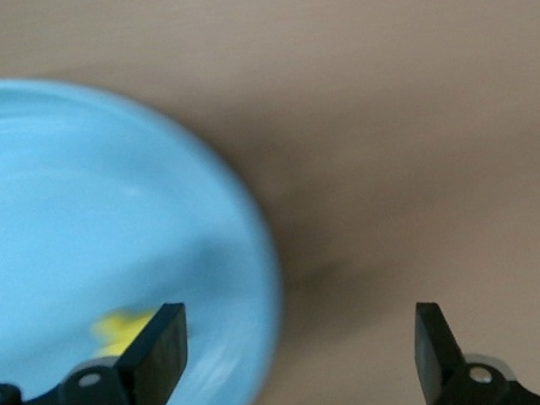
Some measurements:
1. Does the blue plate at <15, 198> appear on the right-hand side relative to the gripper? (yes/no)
no
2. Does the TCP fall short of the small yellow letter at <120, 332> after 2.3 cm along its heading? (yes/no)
yes
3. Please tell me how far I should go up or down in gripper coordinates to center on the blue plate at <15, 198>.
You'd move 1.4 in up.
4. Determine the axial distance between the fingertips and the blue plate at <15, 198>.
Close to 1.5 in.
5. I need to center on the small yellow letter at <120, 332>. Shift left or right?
Left, I think.
